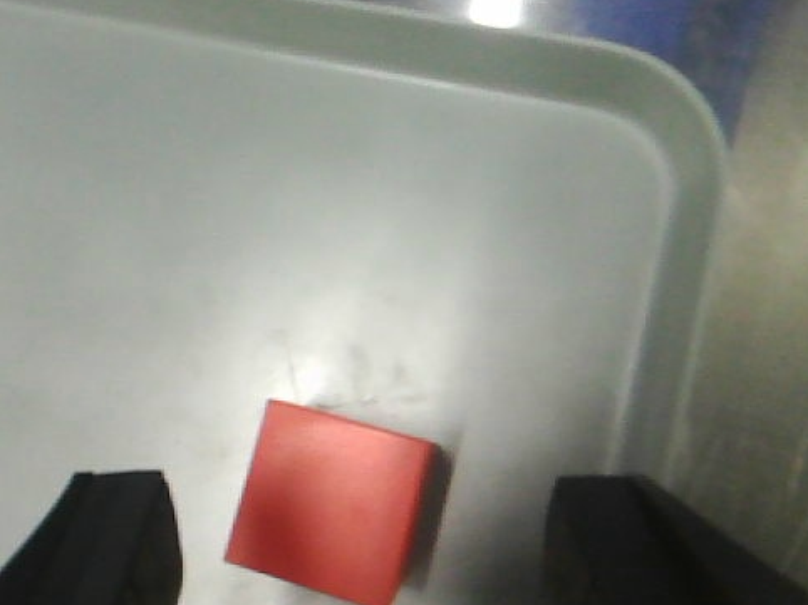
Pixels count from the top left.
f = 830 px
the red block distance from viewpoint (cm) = 17
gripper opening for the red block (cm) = 4
